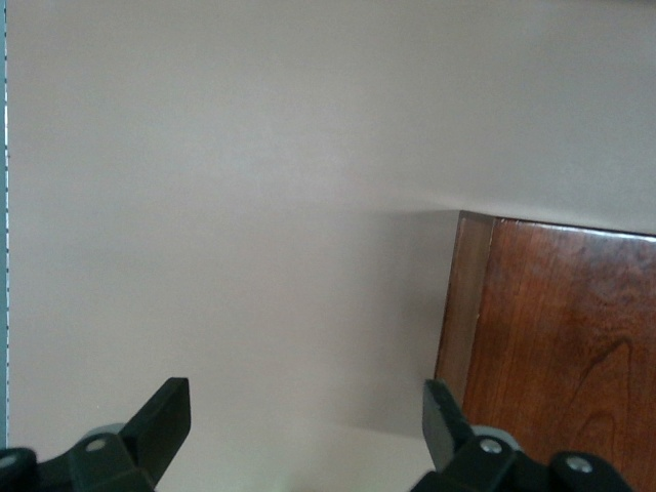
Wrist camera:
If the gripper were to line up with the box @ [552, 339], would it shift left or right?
Right.
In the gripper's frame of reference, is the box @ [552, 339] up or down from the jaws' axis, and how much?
Down: 6.2 cm.
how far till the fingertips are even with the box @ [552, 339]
27.3 cm.
